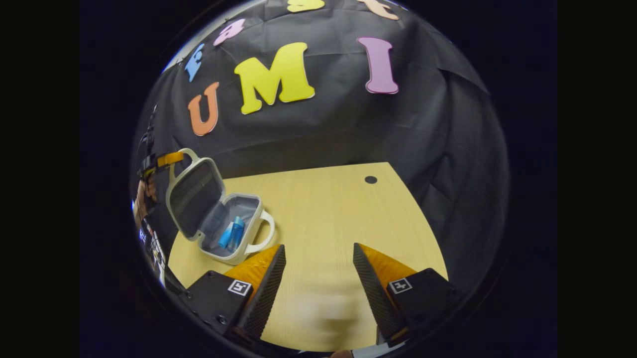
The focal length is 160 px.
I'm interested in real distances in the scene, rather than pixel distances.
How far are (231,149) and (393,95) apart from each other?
87.3cm

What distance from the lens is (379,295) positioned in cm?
6.7

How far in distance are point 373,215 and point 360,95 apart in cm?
53.8

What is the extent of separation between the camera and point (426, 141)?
683mm

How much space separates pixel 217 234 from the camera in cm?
48.3

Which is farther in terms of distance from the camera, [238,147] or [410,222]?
[238,147]

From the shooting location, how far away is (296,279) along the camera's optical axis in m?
0.34

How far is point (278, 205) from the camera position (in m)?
0.60

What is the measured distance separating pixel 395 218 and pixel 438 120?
0.66 m

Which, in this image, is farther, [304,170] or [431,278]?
[304,170]

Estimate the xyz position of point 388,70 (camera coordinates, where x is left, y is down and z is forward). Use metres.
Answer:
(-0.295, -0.541, 0.456)

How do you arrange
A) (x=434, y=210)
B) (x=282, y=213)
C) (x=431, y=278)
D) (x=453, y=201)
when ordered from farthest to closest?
(x=434, y=210)
(x=453, y=201)
(x=282, y=213)
(x=431, y=278)

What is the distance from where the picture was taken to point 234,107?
62.3 centimetres

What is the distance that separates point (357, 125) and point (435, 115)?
464 millimetres

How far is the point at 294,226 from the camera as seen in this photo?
0.50m

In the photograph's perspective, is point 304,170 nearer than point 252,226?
No

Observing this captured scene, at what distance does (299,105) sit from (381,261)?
2.216 feet

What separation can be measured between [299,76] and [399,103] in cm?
46.2

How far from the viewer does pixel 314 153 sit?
747mm

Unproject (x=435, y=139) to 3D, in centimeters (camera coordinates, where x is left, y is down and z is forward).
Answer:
(-64.4, -27.0, 67.5)

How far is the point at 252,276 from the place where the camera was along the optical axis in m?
0.09

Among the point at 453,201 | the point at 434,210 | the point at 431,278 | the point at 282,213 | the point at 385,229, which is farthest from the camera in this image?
the point at 434,210

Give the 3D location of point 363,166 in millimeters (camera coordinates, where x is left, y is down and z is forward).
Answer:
(-216, -86, 760)
